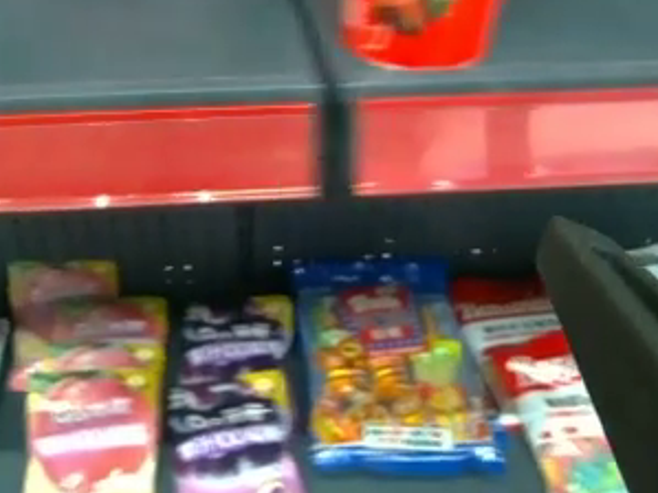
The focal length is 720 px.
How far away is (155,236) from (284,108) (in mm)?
455

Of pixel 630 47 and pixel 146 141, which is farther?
pixel 630 47

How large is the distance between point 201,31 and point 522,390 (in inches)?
18.89

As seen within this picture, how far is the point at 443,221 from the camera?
80.1cm

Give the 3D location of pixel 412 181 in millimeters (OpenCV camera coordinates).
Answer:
(34, -28, 327)

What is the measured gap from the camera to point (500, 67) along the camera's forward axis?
0.331 m

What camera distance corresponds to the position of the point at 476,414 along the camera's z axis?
67.2cm

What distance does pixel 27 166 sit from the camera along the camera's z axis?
28.8 cm

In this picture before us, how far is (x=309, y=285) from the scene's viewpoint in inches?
29.59

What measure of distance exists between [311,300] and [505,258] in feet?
0.785

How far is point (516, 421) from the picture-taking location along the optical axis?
69.0 cm

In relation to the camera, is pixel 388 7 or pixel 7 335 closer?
pixel 388 7

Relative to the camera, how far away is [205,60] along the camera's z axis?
0.324 meters

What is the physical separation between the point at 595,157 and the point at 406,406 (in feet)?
1.230

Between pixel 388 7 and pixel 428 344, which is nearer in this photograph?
pixel 388 7

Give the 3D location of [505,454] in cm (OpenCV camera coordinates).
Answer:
(15.2, 18.6, 67.4)

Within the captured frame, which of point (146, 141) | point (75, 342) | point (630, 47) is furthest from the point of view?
point (75, 342)

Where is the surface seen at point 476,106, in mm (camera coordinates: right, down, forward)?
(59, -59, 321)

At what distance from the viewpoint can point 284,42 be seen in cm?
34.2

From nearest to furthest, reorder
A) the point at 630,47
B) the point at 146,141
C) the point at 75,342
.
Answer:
1. the point at 146,141
2. the point at 630,47
3. the point at 75,342

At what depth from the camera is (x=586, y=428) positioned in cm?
67.8

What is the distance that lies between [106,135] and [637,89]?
0.226 metres

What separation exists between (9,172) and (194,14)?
12.9 cm
